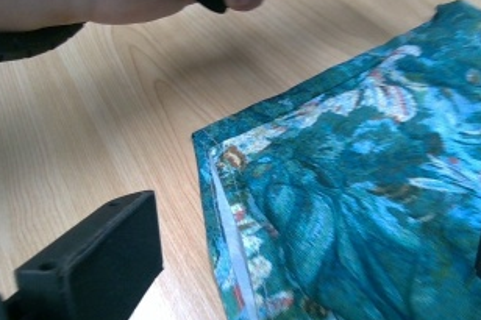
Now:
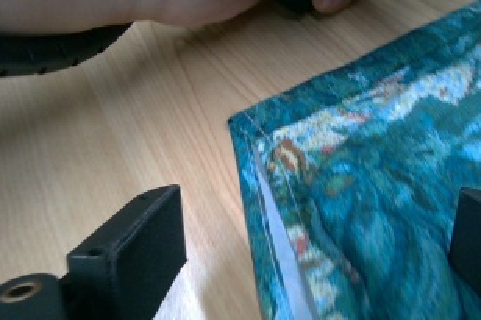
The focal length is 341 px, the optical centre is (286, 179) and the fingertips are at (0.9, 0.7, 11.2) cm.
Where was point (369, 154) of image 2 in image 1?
[285, 150]
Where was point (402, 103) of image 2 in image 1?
[310, 117]
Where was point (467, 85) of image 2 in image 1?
[355, 103]
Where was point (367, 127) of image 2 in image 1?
[285, 133]
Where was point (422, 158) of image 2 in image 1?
[324, 153]
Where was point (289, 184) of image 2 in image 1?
[233, 177]
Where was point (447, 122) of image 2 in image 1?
[341, 128]
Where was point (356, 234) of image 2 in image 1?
[271, 199]
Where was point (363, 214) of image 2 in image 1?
[275, 186]
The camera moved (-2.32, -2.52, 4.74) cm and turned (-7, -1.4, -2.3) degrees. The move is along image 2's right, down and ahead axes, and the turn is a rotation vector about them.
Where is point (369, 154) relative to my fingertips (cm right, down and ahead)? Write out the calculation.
Match in image 1: (285, 150)
Lens distortion: small
With the camera's turn undone = (285, 150) rotated by (7, 1.4, 2.3) degrees = (295, 108)
Disparity in x = 295 − 369 = -74 px
Pixels from centre = 295 − 286 = 9 px
Depth = (focal length × move right − pixels from centre × move ahead) ÷ disparity = (341 × (-2.32) − 9 × 4.74) ÷ (-74) = (-791.12 − 42.66) ÷ (-74) = -833.78 ÷ (-74) = 11.3 cm
Right of the camera = (x − centre x) × depth ÷ focal length = (369 − 286) × 11.3 ÷ 341 = 2.8 cm
Down from the camera = (y − centre y) × depth ÷ focal length = (154 − 179) × 11.3 ÷ 341 = -0.8 cm
Offset = (right, down, depth) − fingertips = (2.8, -0.8, 11.3) − (0.9, 0.7, 11.2) = (1.9, -1.5, 0.1) cm
If I closed now, would that point be between the fingertips? maybe
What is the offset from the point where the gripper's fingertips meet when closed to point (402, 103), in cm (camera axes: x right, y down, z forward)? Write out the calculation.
Match in image 1: (310, 117)
Lens distortion: small
With the camera's turn undone = (310, 117) rotated by (7, 1.4, 2.3) degrees = (323, 74)
Disparity in x = 323 − 402 = -79 px
Pixels from centre = 323 − 286 = 37 px
Depth = (focal length × move right − pixels from centre × move ahead) ÷ disparity = (341 × (-2.32) − 37 × 4.74) ÷ (-79) = (-791.12 − 175.38) ÷ (-79) = -966.5 ÷ (-79) = 12.2 cm
Right of the camera = (x − centre x) × depth ÷ focal length = (402 − 286) × 12.2 ÷ 341 = 4.2 cm
Down from the camera = (y − centre y) × depth ÷ focal length = (103 − 179) × 12.2 ÷ 341 = -2.7 cm
Offset = (right, down, depth) − fingertips = (4.2, -2.7, 12.2) − (0.9, 0.7, 11.2) = (3.3, -3.4, 1.0) cm
If I closed now, would that point be between the fingertips? no
